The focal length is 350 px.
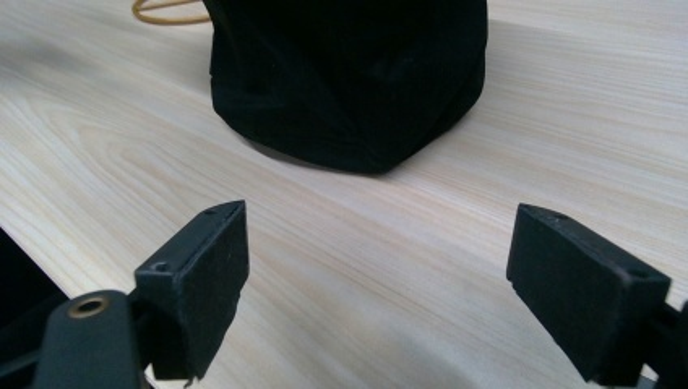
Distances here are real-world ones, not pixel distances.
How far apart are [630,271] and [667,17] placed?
377 mm

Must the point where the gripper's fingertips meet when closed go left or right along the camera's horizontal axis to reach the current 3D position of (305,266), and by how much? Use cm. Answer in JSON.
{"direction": "left", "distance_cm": 2.5}

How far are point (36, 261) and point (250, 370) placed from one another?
123 mm

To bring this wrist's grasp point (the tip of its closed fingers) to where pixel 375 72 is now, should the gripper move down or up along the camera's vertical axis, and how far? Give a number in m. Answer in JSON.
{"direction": "up", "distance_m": 0.061}

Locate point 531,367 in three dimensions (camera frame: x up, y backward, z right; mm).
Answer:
(-60, -120, 65)

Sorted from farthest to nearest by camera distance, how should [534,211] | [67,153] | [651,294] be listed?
[67,153] > [534,211] > [651,294]

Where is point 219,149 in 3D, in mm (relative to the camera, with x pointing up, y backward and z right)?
(27, -217, -76)

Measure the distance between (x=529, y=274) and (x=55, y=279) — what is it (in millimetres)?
191

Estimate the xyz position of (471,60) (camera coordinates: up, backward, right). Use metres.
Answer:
(0.070, -0.185, 0.067)

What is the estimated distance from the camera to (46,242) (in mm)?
174

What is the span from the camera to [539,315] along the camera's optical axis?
8.5cm

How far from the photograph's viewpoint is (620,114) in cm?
21.7

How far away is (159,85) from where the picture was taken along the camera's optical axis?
0.282 meters

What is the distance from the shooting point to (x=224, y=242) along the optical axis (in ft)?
0.261

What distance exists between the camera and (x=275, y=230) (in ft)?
0.557

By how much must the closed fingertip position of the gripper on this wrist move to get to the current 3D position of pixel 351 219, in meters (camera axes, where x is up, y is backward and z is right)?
(-0.006, -0.059, -0.005)

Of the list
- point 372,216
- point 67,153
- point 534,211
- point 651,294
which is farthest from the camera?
point 67,153

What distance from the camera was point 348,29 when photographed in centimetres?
14.3

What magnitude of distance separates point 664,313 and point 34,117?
35.6 cm

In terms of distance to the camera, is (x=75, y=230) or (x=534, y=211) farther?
(x=75, y=230)

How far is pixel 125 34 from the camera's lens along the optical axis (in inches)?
14.35

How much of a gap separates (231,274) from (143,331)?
0.025 metres

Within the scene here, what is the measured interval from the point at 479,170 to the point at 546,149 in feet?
0.145

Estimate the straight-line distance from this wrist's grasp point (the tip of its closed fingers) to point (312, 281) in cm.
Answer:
5.3

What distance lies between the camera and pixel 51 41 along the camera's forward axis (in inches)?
14.36

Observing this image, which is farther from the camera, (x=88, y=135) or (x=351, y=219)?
(x=88, y=135)
